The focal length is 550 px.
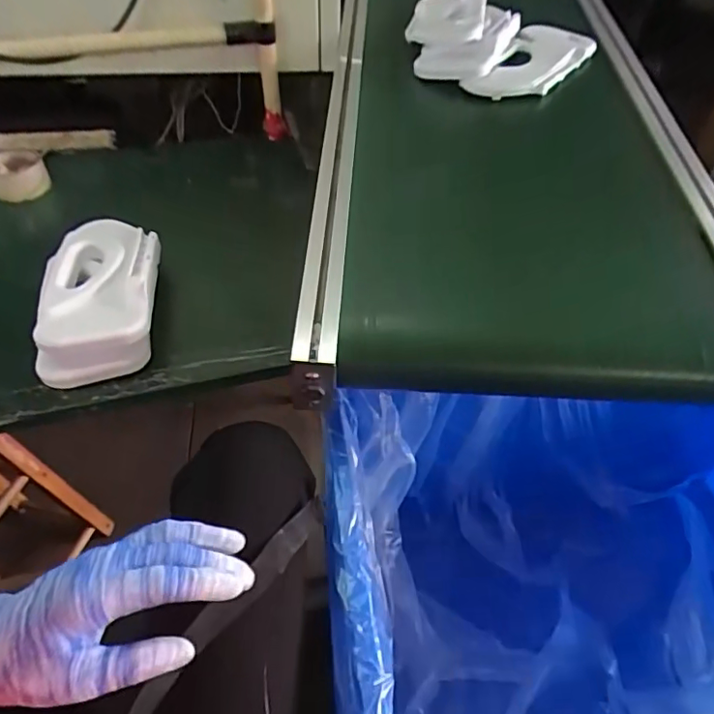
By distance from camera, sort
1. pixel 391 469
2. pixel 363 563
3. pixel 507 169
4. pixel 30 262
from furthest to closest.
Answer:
pixel 507 169 → pixel 30 262 → pixel 391 469 → pixel 363 563

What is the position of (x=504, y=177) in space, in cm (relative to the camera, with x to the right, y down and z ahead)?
(28.7, -34.9, 107.1)

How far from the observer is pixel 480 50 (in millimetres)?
852

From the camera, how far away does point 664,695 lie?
692 millimetres

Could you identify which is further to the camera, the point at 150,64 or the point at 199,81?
the point at 199,81

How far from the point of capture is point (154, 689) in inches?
14.59

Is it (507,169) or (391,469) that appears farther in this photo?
(507,169)

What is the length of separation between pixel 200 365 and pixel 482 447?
0.414 meters

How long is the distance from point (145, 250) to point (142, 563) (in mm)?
488

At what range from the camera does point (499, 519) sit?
2.882 feet

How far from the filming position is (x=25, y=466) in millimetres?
1023

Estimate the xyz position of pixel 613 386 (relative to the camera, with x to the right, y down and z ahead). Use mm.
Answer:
(254, 29, 544)

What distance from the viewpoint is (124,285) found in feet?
2.025

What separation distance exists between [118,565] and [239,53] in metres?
0.861

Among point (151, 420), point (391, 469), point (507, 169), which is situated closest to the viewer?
point (391, 469)

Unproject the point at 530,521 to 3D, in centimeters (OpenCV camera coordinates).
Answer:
(28.8, 27.3, 91.4)

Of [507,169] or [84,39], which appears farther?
[507,169]

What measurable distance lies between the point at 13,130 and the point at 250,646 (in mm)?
1029

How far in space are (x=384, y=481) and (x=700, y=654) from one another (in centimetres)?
53.6

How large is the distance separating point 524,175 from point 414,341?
64.1 cm

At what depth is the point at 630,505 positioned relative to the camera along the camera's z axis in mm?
926

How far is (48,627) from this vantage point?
0.283 meters

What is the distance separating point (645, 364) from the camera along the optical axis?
0.532m
